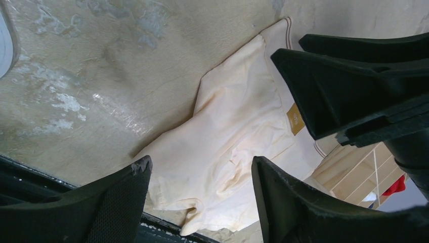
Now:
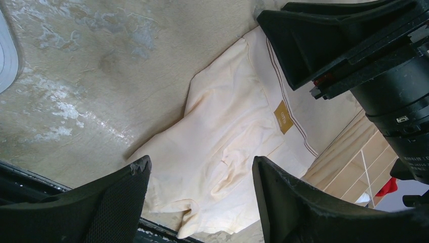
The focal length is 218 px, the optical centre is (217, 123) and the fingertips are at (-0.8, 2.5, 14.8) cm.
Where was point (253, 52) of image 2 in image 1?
[270, 49]
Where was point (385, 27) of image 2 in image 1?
out of view
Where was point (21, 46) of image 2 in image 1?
[16, 31]
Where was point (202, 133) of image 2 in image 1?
[211, 133]
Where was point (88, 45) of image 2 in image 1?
[91, 31]
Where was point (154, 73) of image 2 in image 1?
[162, 64]
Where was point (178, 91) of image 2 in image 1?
[187, 84]
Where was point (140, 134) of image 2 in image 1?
[146, 128]
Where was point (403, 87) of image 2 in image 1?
out of view
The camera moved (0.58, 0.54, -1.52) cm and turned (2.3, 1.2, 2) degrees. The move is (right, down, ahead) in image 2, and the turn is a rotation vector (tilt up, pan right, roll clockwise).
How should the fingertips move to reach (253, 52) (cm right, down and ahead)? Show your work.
In image 1: (270, 49)
Lens distortion: small
Without the rotation = (270, 49) rotated by (-2.3, -1.2, -2) degrees = (262, 57)
Parallax in x = 262 − 253 = 9 px, too small to triangulate
Estimated depth ≈ 24.4 cm
Right of the camera = (x − centre x) × depth ÷ focal length = (253 − 217) × 24.4 ÷ 218 = 4.0 cm
Down from the camera = (y − centre y) × depth ÷ focal length = (52 − 123) × 24.4 ÷ 218 = -7.9 cm
From the fingertips = (right, down, depth) − fingertips = (4.0, -7.9, 24.4) − (-0.8, 2.5, 14.8) = (4.8, -10.4, 9.6) cm
Between the fingers? no
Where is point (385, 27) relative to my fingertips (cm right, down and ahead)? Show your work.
In image 1: out of view, so can't triangulate
Estimated depth ≈ 13.6 cm
Right of the camera ≈ 10.6 cm
Down from the camera ≈ -6.1 cm
From the fingertips = (right, down, depth) − fingertips = (10.6, -6.1, 13.6) − (-0.8, 2.5, 14.8) = (11.4, -8.6, -1.2) cm
Between the fingers? no
